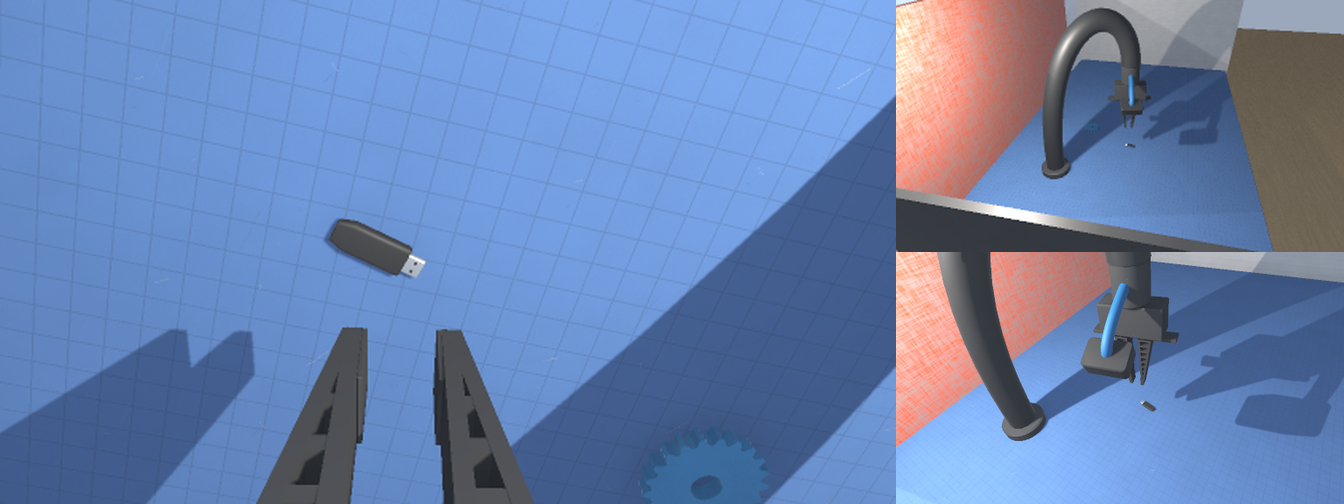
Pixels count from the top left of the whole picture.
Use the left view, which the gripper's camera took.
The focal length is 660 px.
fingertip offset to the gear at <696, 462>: 123 mm right, 123 mm down, 94 mm forward
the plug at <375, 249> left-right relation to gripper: Left
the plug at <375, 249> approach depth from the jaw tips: 94 mm
